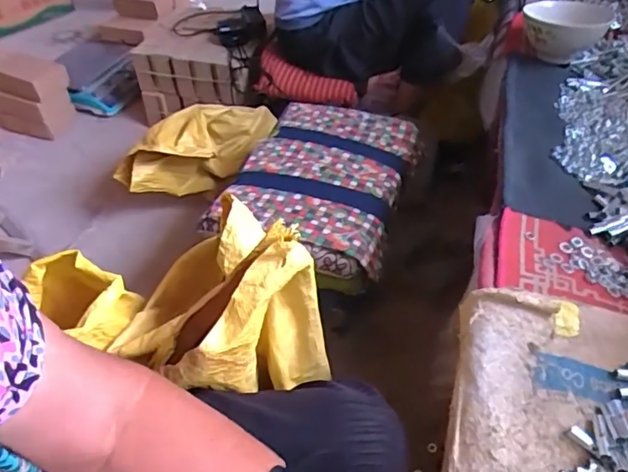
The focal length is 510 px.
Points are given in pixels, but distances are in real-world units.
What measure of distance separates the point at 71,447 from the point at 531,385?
1.290 ft

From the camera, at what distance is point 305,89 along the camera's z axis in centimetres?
140.4

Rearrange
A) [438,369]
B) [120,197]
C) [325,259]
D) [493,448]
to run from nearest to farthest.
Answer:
[493,448], [438,369], [325,259], [120,197]

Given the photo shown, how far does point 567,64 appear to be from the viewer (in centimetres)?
94.0

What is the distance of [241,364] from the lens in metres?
0.493

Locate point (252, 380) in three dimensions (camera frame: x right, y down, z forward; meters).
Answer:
(-0.064, 0.151, 0.534)

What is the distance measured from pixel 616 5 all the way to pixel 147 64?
1233 millimetres

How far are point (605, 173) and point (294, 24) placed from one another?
3.120 ft

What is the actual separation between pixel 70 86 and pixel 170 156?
2.260 ft

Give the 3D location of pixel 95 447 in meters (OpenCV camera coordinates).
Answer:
(-0.140, 0.135, 0.324)

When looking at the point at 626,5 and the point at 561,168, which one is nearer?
the point at 561,168

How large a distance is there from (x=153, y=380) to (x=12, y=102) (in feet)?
5.340

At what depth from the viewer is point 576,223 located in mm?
630

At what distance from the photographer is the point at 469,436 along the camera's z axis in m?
0.444

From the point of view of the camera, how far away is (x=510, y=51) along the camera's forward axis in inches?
41.37

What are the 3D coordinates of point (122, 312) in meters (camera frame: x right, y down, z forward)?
(-0.261, 0.105, 0.693)

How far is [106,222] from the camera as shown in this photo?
55.28 inches

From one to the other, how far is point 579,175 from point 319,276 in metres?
0.425

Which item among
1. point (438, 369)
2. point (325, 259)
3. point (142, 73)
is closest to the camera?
point (438, 369)

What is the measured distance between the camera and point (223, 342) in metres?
0.467

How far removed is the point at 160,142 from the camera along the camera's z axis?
1188 mm

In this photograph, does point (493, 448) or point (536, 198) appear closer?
point (493, 448)

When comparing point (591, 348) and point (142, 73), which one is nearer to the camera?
point (591, 348)
